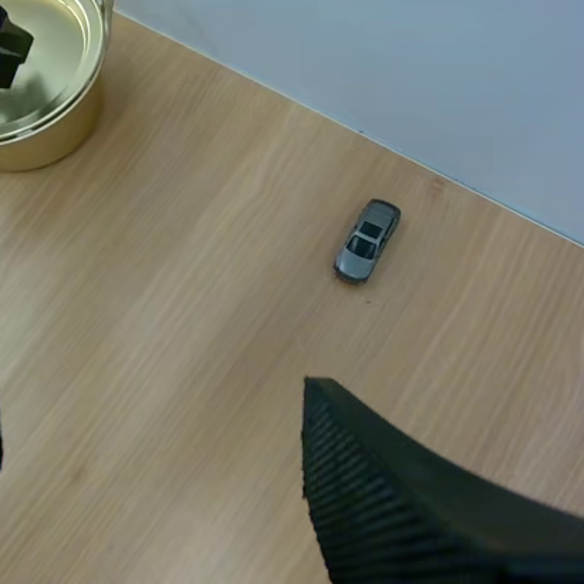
From this vantage point, how far off is the gold pot (centimeters)? Answer in JSON. -> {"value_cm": 39}
Could you estimate how far the car is from the camera (centimeters)? Answer in JSON. -> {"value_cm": 39}
How big is the car along its longest side (centimeters)? Answer in JSON. -> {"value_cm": 6}
Would the car make it through a 4cm-wide passage? Answer in JSON. -> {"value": true}
